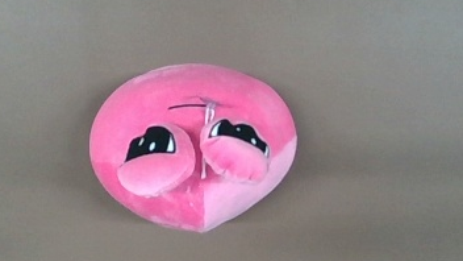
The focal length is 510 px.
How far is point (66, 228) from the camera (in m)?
0.574
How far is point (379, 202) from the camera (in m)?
0.573
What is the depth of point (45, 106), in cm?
54.0
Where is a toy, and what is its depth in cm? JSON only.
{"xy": [192, 143], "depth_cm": 40.7}
